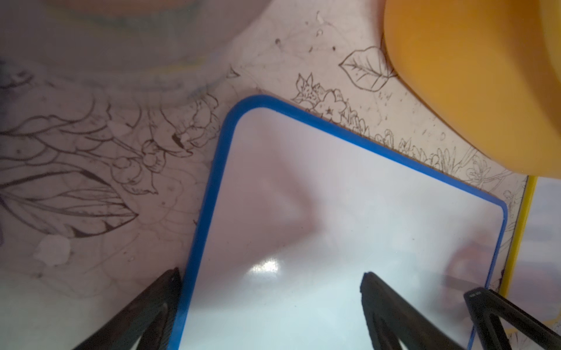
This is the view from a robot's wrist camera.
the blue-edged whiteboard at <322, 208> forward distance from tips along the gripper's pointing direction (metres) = 0.03
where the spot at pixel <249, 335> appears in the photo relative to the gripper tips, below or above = below
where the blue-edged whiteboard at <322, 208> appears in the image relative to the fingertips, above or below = above
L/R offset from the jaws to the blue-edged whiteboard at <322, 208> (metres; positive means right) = 0.03
